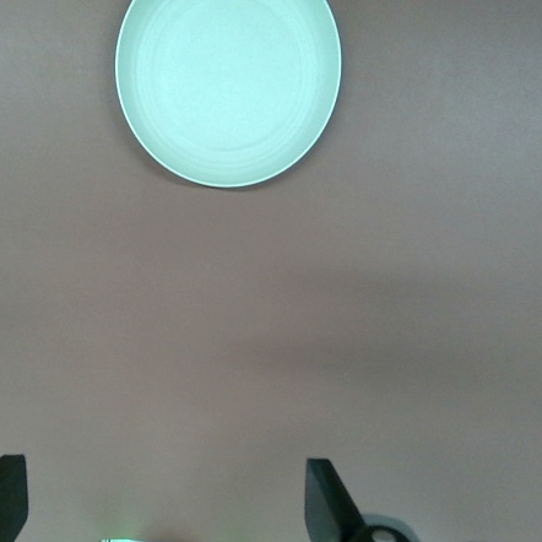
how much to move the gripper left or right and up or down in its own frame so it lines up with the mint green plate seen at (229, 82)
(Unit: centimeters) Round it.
right: 4 cm / up: 24 cm

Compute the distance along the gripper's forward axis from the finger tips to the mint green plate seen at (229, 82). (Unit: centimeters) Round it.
~36 cm

